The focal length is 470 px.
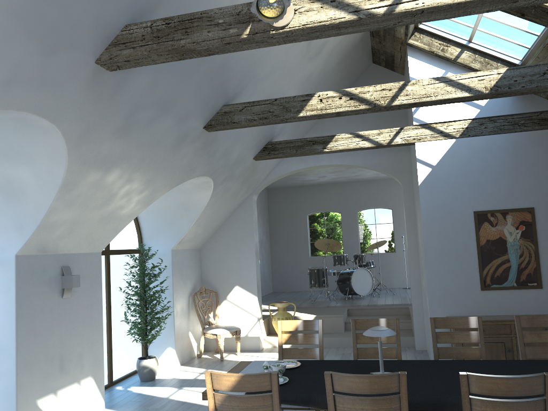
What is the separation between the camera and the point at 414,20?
293 centimetres

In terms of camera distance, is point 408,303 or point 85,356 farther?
point 408,303

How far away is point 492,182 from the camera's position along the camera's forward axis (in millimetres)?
6308

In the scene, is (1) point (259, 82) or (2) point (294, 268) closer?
(1) point (259, 82)

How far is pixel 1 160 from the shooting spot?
394 centimetres

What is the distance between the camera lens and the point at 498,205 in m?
6.27

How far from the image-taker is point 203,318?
8425 millimetres

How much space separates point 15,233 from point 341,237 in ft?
32.4

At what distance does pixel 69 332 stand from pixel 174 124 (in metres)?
2.42

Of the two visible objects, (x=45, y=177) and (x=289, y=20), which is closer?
(x=289, y=20)

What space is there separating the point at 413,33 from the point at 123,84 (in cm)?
448

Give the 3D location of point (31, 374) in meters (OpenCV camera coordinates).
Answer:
(-2.25, 1.56, 4.39)

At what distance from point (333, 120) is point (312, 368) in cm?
517

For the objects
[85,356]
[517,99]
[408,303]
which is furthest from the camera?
[408,303]

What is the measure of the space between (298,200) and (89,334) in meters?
8.78

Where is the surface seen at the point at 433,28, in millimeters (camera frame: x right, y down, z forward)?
(2175, -2423, 6482)

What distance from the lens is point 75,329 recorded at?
16.5ft

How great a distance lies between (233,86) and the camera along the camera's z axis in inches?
198

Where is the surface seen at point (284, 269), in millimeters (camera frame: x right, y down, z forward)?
(295, 1822, 13413)

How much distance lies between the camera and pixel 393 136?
6.67m

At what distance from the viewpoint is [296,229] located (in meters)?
13.4

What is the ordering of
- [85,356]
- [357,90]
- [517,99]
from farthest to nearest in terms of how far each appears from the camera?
1. [517,99]
2. [85,356]
3. [357,90]

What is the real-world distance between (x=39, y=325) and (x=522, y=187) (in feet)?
19.4
